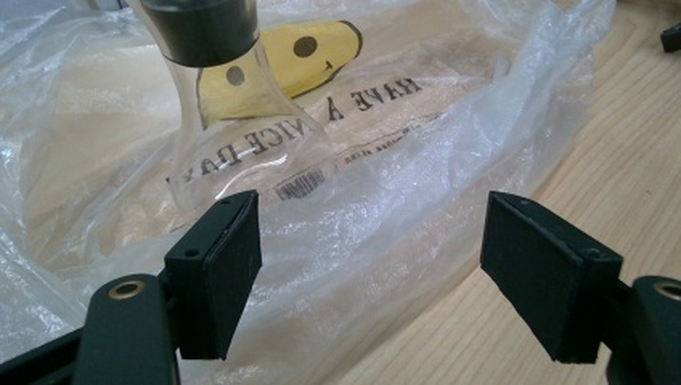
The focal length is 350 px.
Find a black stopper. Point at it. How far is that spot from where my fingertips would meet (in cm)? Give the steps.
Where the fingertips would meet: pixel (372, 212), depth ≈ 11.2 cm
Black stopper: pixel (206, 28), depth ≈ 11.0 cm
Forward = object depth - fingertip depth = 11.0 - 11.2 = -0.2 cm
Right of the fingertips ≈ -5.3 cm
Down from the fingertips ≈ -5.9 cm
Distance = sqrt(forward^2 + right^2 + down^2) = sqrt((-0.2)^2 + (-5.3)^2 + (-5.9)^2) = 7.9 cm
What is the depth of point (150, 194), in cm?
21.9
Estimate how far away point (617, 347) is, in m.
0.065
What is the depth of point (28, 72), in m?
0.165
